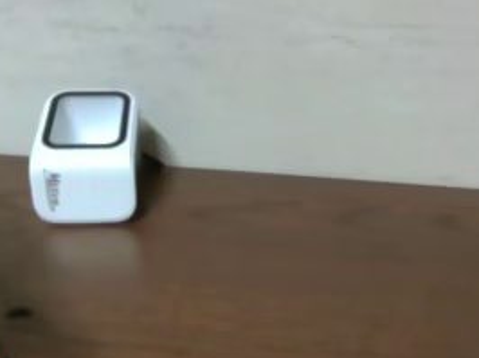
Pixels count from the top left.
Prompt: is the white barcode scanner at <83, 157> over 60 millimeters wide
Yes or no?
Response: Yes.

Prompt: Please report the distance between the lens and the white barcode scanner at <83, 157>. Answer in mm. Number only.
Response: 478

